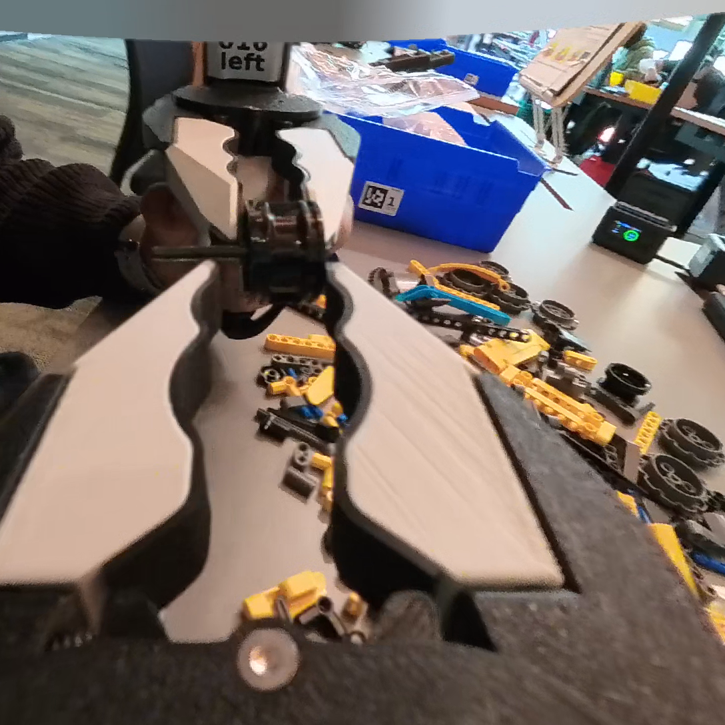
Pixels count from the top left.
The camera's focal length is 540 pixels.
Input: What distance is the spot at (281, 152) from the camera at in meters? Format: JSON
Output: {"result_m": 0.215}
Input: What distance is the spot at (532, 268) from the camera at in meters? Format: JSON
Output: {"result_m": 0.605}
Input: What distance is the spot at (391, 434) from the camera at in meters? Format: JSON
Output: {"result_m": 0.085}
